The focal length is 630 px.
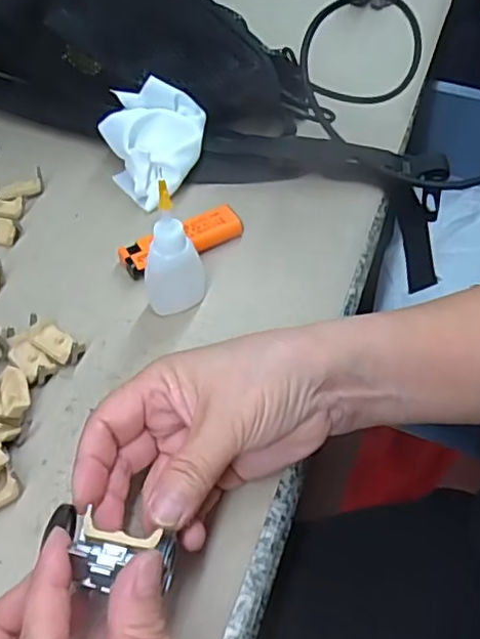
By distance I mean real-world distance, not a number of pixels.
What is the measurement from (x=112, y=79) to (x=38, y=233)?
4.89 inches

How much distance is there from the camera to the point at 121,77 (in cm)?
43.8

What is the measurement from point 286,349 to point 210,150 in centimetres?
20.7

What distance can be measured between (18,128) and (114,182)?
4.06 inches

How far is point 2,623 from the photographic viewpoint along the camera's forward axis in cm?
22.4

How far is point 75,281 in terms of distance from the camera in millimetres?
393

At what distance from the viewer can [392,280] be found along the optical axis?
75.4cm

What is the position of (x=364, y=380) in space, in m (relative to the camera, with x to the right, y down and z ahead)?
(0.059, 0.028, 0.302)

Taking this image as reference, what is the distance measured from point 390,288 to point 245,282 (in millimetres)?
405

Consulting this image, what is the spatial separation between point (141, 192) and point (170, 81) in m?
0.082

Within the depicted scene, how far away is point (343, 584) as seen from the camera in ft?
1.425

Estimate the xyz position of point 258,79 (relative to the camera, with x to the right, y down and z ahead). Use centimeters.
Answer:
(1.3, -17.2, 44.2)

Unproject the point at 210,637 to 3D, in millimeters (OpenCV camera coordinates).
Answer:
(-13, 138, 279)

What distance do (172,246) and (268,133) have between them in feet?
0.587

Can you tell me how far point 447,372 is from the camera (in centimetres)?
31.4

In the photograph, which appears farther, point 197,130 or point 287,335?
point 197,130

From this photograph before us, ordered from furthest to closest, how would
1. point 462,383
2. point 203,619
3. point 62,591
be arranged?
point 462,383 > point 203,619 > point 62,591

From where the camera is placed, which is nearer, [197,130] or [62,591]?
[62,591]

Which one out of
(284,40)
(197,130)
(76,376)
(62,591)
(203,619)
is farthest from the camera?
(284,40)

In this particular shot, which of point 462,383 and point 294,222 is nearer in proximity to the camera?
point 462,383

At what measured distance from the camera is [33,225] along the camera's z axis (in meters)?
0.422

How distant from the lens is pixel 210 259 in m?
0.399

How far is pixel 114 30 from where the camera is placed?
1.409 feet
